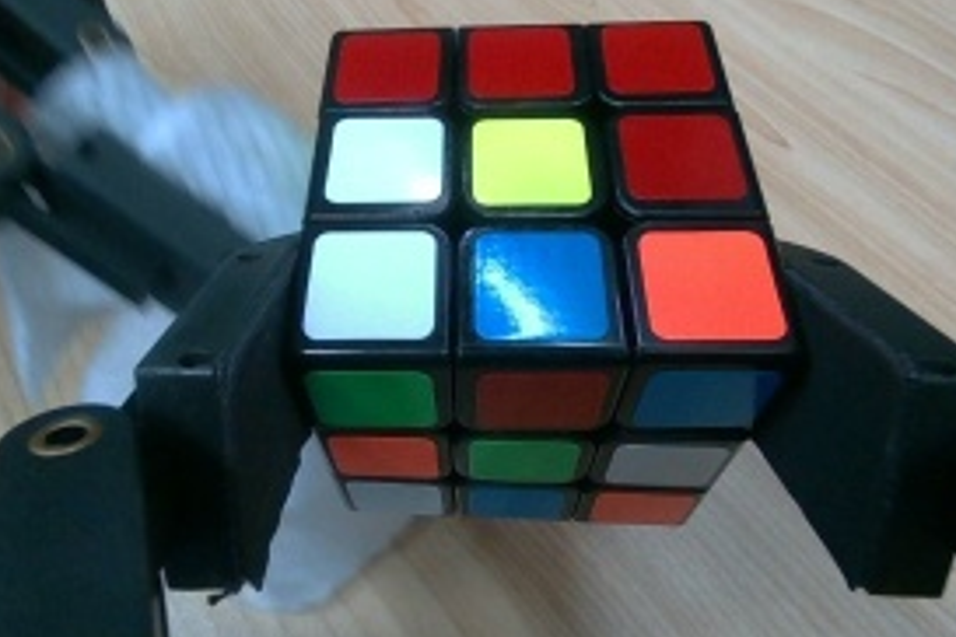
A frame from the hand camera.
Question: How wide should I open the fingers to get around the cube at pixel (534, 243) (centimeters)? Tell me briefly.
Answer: About 4.7 centimetres.

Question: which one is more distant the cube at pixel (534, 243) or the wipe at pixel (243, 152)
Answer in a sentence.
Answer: The wipe is further away.

